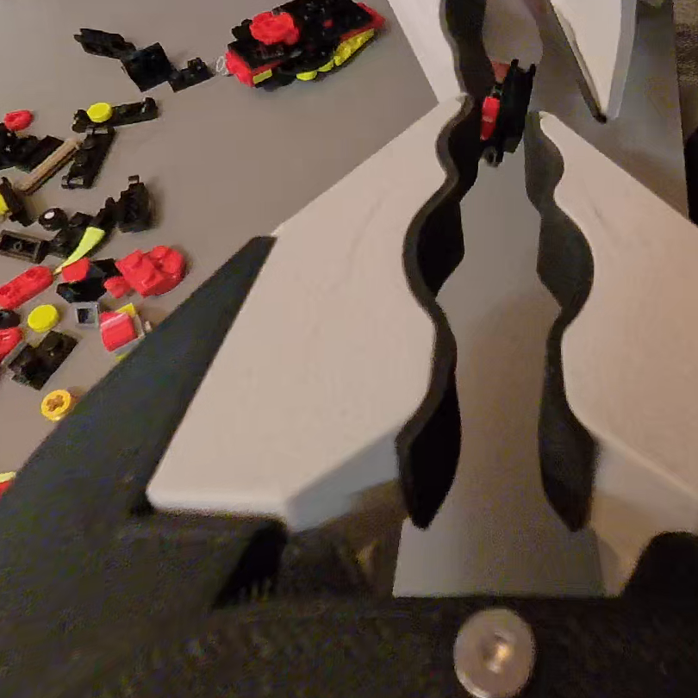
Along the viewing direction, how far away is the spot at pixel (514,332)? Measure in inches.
About 8.2 inches.

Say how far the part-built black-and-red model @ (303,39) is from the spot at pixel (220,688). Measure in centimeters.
Roughly 24.5 centimeters.

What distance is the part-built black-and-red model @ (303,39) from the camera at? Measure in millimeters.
258 millimeters from the camera.

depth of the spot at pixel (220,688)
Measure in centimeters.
5.9 centimeters or so.

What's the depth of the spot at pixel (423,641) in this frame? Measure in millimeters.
It's roughly 58 millimeters from the lens.

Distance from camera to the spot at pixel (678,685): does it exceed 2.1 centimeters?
Yes.

